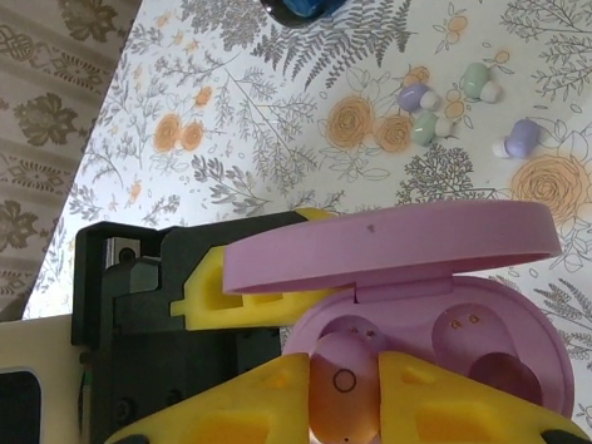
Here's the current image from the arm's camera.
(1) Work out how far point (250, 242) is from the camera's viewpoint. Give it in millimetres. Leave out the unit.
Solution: 82
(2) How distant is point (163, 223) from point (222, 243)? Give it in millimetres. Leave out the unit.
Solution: 358
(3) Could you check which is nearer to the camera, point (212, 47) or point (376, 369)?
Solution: point (376, 369)
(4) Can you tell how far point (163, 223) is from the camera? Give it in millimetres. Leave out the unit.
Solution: 466
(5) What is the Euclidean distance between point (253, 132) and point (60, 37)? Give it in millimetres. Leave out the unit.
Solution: 351
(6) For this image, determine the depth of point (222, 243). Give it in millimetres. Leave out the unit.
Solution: 123
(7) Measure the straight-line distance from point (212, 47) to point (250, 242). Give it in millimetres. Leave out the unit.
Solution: 433
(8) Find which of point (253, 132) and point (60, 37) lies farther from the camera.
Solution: point (60, 37)
